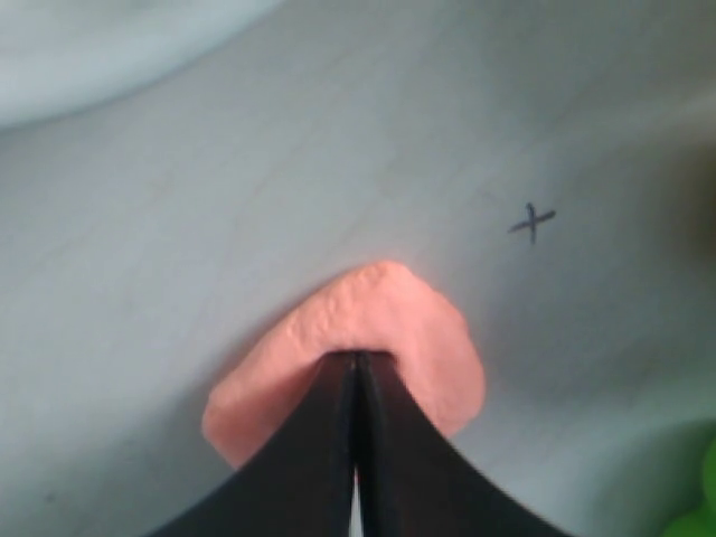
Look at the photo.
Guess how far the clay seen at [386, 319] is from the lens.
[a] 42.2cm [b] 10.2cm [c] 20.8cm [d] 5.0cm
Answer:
b
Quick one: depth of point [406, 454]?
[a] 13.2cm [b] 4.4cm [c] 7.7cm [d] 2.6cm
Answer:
c
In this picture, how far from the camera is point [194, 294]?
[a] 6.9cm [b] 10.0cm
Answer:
b
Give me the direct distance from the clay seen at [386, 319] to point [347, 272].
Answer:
1.1cm
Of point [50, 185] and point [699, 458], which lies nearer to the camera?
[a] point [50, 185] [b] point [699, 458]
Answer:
a
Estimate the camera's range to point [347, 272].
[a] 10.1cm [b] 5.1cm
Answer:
a
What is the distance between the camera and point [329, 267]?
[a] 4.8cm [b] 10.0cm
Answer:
b
